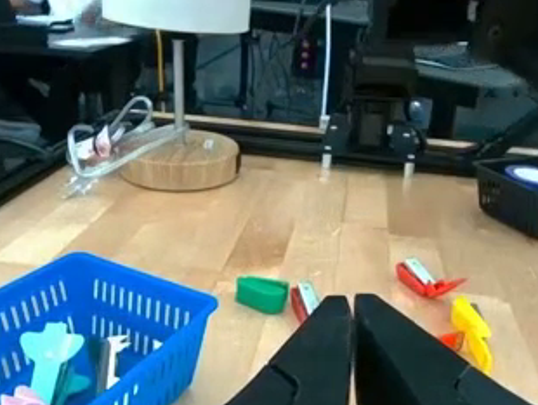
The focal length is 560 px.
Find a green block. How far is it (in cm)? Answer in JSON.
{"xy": [261, 292], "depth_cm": 42.0}
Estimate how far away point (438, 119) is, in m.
1.308
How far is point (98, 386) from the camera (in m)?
0.313
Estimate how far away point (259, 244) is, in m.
0.526
